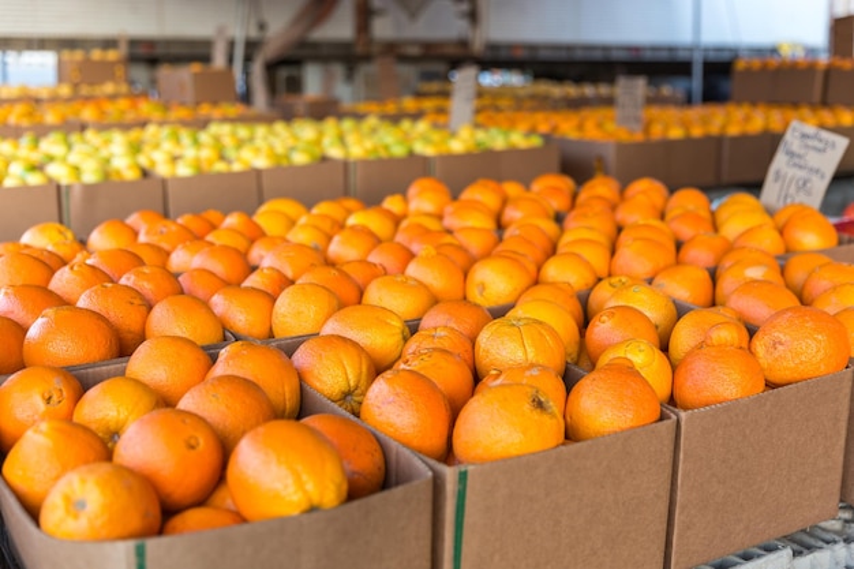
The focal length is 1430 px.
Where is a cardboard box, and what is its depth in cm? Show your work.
Pixel: (108, 202)
Opposite edges: (62, 210), (163, 190)
Apparent span = √((163 − 62)² + (210 − 190)²) = 103 px
Actual span ≈ 24.3 cm
Distance from the camera = focal length × actual span / apparent span = 1430 × 24.3 / 103 = 337.4 cm
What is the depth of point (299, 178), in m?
3.63
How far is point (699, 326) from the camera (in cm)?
227.1
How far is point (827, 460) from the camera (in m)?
2.16
